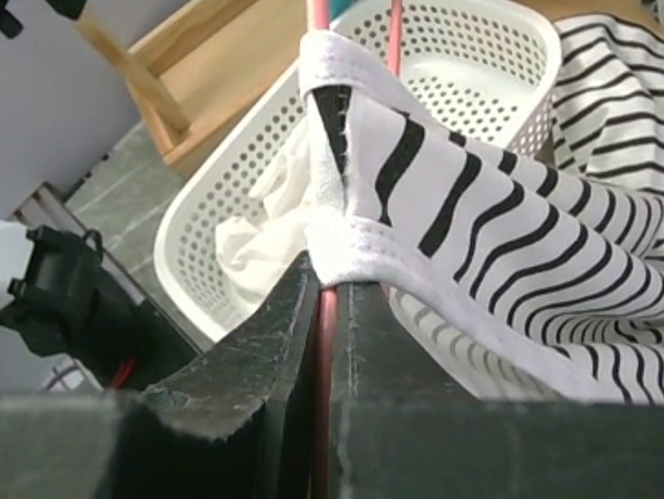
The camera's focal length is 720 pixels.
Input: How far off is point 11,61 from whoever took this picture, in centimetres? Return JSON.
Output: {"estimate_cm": 80.2}
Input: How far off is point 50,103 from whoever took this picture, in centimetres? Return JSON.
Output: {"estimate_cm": 85.0}
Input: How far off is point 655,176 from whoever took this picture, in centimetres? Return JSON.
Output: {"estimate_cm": 48.4}
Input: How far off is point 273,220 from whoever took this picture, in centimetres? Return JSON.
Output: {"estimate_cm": 63.9}
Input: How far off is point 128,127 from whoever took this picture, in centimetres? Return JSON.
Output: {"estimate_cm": 91.8}
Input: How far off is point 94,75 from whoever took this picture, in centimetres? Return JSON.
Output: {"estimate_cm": 86.4}
